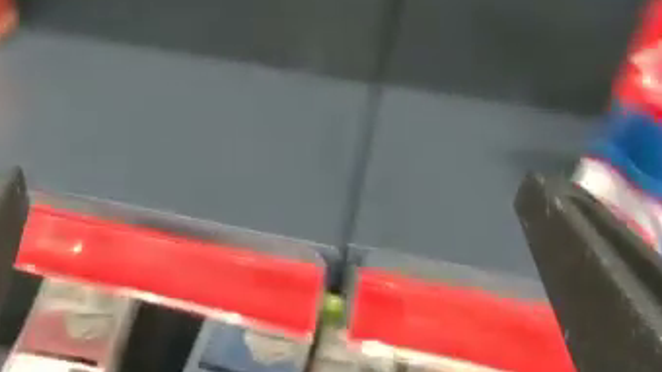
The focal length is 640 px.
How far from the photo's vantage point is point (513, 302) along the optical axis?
0.983ft

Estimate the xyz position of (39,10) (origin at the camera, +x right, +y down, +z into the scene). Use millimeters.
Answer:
(-205, -124, 429)

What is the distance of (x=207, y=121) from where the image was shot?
36.6cm

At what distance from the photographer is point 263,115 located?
37.4 centimetres

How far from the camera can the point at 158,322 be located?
711mm

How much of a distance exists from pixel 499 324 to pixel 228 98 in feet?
0.638

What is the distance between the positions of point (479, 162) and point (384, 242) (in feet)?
0.274

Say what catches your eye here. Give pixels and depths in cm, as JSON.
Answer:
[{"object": "shelf", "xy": [182, 115], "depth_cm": 36.6}]

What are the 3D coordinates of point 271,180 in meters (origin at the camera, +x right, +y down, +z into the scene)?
(-0.033, -0.003, 0.337)

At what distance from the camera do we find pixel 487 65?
0.432 m

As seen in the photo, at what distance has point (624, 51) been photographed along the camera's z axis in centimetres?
45.5

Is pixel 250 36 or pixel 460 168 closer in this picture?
pixel 460 168

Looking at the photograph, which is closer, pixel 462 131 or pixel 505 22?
pixel 462 131

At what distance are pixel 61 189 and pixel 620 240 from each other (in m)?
0.273

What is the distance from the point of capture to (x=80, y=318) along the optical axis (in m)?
0.664

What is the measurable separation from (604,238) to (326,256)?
203 millimetres

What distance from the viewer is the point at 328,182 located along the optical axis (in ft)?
1.118

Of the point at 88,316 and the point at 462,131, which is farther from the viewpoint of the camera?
the point at 88,316
